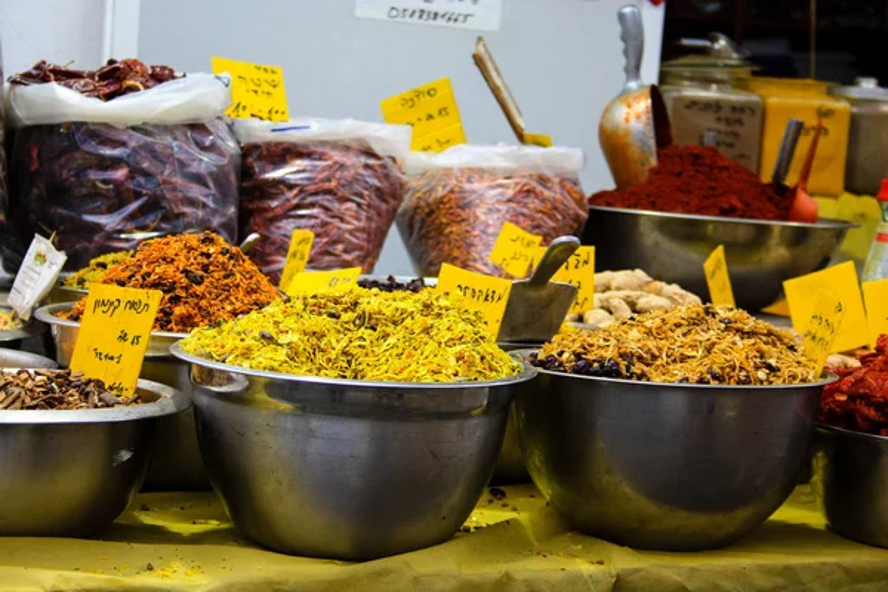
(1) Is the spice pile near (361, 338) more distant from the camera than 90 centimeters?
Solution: Yes.
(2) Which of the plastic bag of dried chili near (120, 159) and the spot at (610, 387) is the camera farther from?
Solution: The plastic bag of dried chili near (120, 159).
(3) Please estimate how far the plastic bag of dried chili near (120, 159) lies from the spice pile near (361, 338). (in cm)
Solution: 71.2 centimeters.
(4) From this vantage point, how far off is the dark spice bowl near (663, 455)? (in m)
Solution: 1.918 meters.
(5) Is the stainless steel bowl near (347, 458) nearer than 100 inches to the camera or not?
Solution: Yes.
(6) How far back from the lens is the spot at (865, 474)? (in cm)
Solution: 208.6 centimeters.
